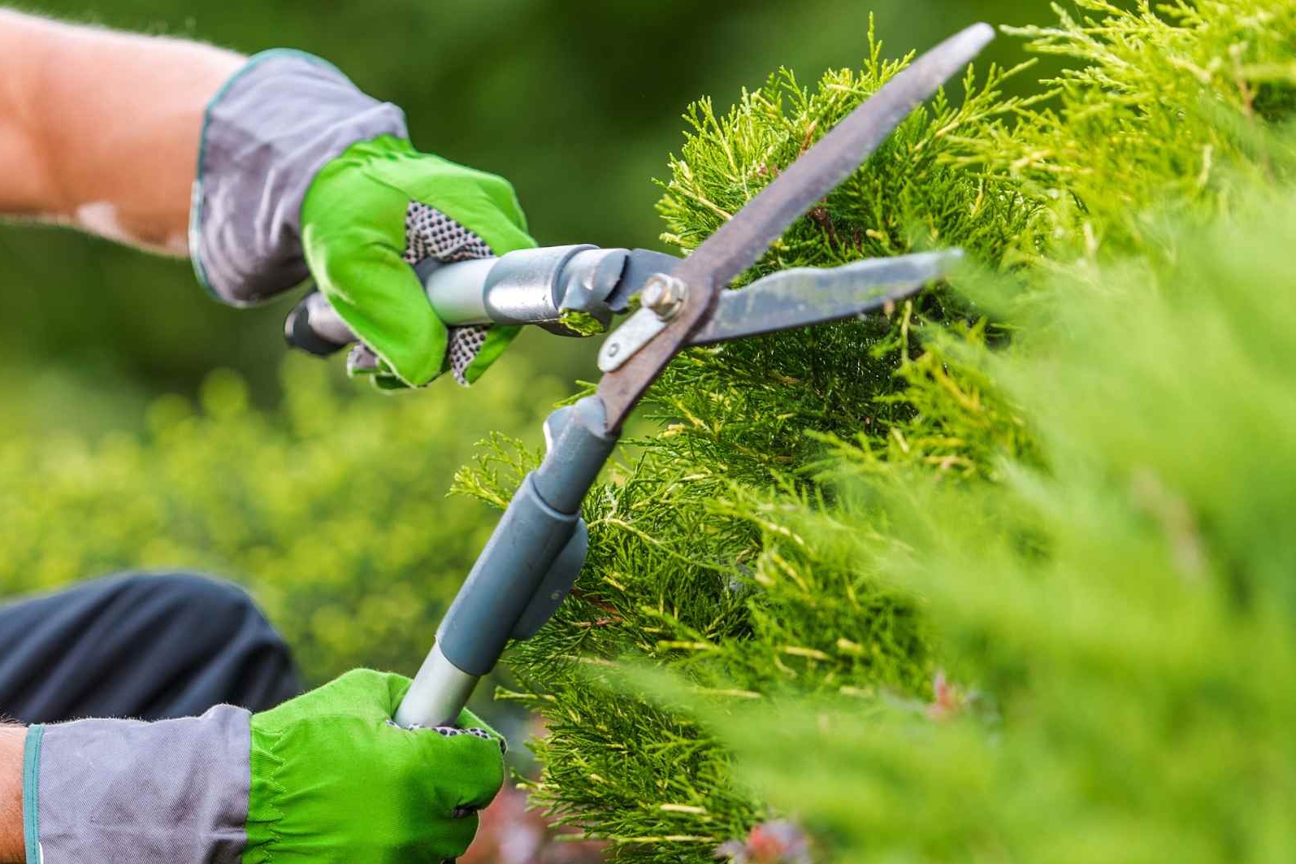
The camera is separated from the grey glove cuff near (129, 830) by 94.9 cm.
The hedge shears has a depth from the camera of 88.7 cm.
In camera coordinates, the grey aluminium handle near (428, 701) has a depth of 96.6 cm.
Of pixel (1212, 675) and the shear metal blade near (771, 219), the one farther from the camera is the shear metal blade near (771, 219).
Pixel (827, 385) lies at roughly 94.4 cm from the camera.
